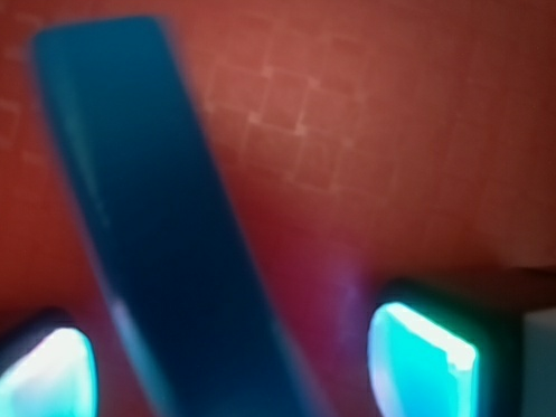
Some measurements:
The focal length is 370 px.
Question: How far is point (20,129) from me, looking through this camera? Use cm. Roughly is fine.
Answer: 7

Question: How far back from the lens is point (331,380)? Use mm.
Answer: 81

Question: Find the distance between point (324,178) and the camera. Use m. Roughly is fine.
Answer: 0.08

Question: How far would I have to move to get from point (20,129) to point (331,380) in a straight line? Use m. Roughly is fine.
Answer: 0.09

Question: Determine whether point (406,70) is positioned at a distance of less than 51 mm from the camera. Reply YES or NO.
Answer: NO

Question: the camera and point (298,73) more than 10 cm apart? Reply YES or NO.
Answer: NO

